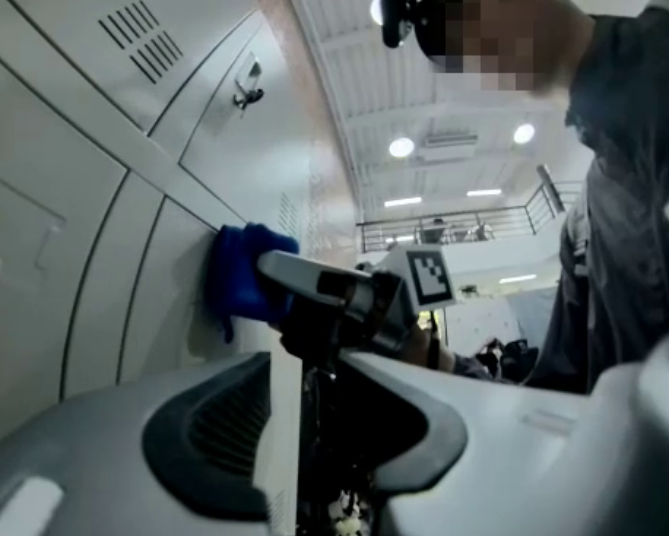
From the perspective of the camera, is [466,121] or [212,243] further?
[466,121]

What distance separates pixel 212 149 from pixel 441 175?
5.609 meters

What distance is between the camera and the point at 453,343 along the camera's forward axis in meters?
3.361

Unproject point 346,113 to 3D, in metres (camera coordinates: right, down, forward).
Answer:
(0.312, -2.939, 3.667)

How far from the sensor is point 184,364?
0.409 feet

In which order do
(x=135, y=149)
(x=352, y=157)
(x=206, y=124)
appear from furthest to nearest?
(x=352, y=157) > (x=206, y=124) > (x=135, y=149)

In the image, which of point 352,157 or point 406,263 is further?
point 352,157

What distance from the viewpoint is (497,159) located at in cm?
427.1

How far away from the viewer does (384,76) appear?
3070 millimetres

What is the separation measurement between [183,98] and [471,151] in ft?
18.495

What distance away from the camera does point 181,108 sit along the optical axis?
12.1 centimetres

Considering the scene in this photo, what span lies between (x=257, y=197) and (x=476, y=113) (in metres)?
5.238

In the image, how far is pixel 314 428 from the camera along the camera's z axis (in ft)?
2.343

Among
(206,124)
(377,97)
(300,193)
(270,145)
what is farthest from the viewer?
(377,97)

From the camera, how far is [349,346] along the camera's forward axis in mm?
204

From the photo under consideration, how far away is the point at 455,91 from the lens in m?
3.181

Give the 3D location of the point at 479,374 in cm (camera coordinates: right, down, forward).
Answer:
(16.4, 11.9, 21.9)

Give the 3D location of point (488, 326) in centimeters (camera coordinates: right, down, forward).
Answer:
(256.2, 98.2, 333.6)

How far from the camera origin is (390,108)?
11.765 feet

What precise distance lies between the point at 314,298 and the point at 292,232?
18.8 cm

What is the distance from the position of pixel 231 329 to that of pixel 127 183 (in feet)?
0.440

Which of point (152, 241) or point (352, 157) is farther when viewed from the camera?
point (352, 157)

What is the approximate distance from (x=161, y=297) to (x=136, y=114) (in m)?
0.119
